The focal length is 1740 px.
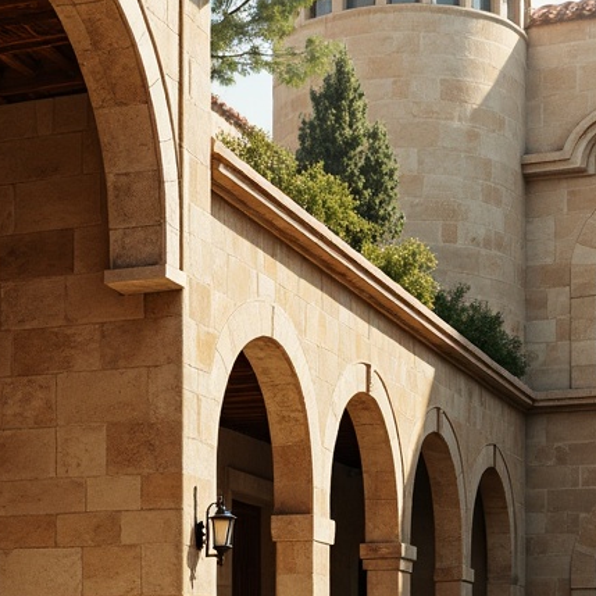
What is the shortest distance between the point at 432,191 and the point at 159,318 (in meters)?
13.0

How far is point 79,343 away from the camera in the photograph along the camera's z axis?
12497 mm

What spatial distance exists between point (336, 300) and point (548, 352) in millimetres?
9331

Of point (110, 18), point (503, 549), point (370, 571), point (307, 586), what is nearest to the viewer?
point (110, 18)

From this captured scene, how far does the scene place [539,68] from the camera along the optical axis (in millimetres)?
26219

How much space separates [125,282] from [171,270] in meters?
0.33

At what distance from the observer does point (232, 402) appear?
18667 mm

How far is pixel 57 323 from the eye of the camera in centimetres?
1260

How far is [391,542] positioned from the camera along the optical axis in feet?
57.8

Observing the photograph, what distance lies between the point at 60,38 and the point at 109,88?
2.19 feet

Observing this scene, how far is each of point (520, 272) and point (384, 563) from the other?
8.59m

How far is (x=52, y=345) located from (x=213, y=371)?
1.21 m

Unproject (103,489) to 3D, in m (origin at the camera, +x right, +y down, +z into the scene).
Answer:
(-1.38, 1.36, 12.27)

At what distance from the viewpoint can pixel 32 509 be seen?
1246 centimetres

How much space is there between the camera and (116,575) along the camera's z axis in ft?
39.7

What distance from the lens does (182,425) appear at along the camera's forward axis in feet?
39.8

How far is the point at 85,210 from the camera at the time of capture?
41.6ft

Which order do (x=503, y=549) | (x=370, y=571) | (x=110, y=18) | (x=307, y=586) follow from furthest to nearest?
(x=503, y=549) > (x=370, y=571) > (x=307, y=586) > (x=110, y=18)

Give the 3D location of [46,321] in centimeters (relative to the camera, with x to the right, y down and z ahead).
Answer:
(-184, 17, 1264)

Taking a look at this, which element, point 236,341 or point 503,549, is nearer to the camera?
point 236,341

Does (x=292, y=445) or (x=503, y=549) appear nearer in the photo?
(x=292, y=445)

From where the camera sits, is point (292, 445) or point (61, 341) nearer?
point (61, 341)

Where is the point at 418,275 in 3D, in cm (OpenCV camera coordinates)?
(149, -27, 2149)
